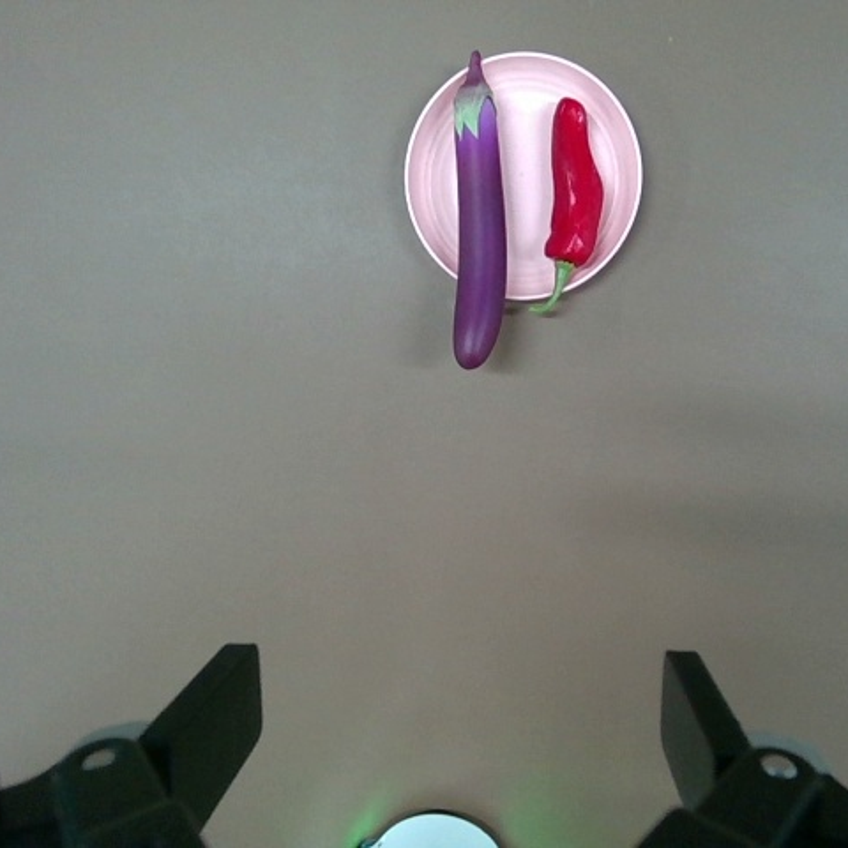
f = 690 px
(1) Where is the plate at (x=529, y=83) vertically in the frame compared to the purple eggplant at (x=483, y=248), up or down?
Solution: up
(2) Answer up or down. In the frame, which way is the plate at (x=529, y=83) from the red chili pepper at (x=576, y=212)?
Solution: up
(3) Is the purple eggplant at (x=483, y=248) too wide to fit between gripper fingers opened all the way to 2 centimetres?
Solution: Yes.
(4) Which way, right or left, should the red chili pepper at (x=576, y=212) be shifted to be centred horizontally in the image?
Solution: left
